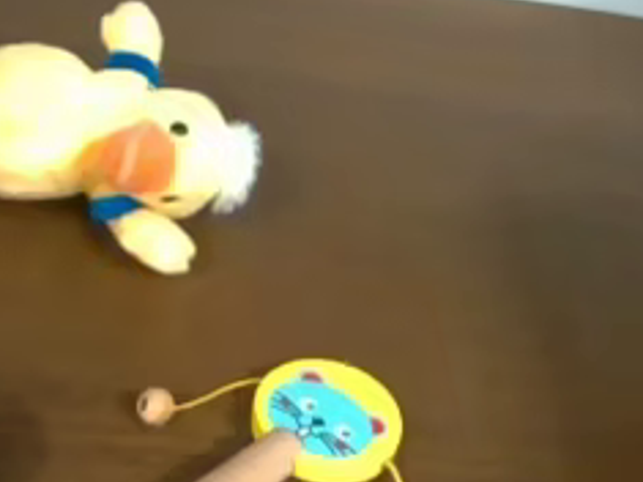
Prompt: Need the farther of the spot at pixel (x=641, y=305) and the spot at pixel (x=39, y=340) from the camera.
Response: It would be the spot at pixel (x=641, y=305).

Prompt: From the camera, how far is the spot at pixel (x=392, y=313), in millimetres?
Response: About 349 mm from the camera.

Prompt: At what distance from the camera does the spot at pixel (x=455, y=277) appear, in millimetres?
Response: Around 372 mm.

Prompt: Depth reading at the spot at pixel (x=250, y=272), in millimetres?
Response: About 353 mm.

Prompt: How far does the spot at pixel (x=91, y=283) lie from the point of view of this shot, in millimetres?
Response: The spot at pixel (x=91, y=283) sits about 332 mm away.

Prompt: Could you tell me how far apart the spot at pixel (x=129, y=132) and the spot at pixel (x=91, y=283) really are, in millimetres?
Response: Around 59 mm, point to point.

Prompt: how about the spot at pixel (x=129, y=132), is it farther than 500 mm from the camera
Response: No

